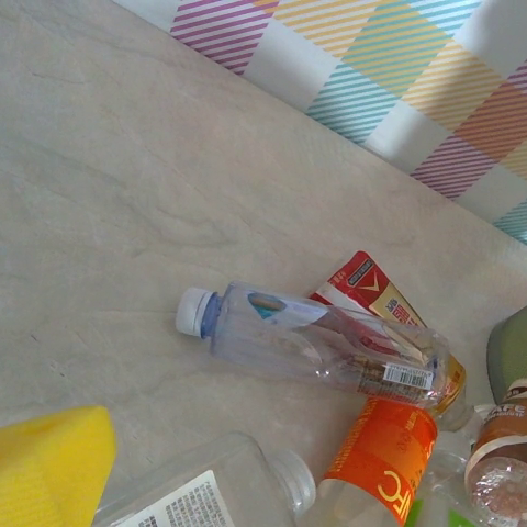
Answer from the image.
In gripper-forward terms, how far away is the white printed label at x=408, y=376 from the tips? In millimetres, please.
145 mm.
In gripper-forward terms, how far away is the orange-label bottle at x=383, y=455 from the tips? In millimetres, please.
126 mm.
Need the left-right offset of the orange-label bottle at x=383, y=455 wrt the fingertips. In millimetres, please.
37 mm right.
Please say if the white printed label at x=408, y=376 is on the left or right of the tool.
Right.
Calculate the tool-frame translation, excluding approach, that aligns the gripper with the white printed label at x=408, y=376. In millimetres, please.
52 mm right, 109 mm down.
